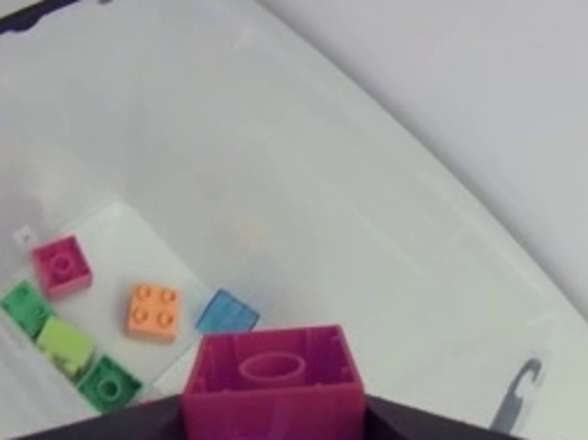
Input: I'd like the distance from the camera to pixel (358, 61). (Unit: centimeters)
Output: 55.5 centimeters
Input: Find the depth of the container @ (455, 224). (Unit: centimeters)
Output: 23.5 centimeters
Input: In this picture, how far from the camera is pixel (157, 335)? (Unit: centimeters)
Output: 31.6 centimeters
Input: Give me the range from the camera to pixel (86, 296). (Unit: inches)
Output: 12.9 inches
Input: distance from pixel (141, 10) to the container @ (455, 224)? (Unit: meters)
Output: 0.194 meters
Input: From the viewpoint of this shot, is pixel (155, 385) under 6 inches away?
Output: Nope
